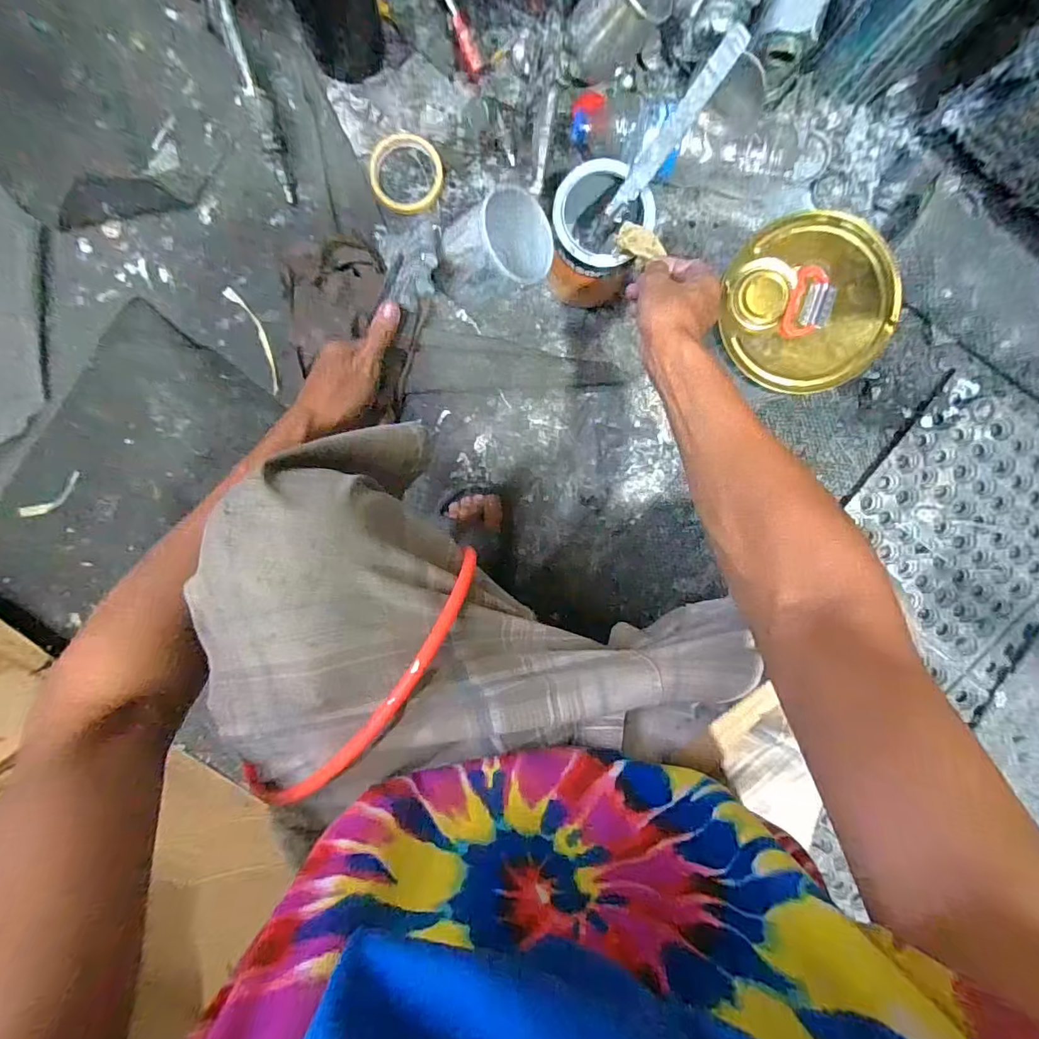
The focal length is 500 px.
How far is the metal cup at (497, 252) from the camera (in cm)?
46.5
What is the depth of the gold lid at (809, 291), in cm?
47.6
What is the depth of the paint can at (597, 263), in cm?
59.3
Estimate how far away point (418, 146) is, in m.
0.629
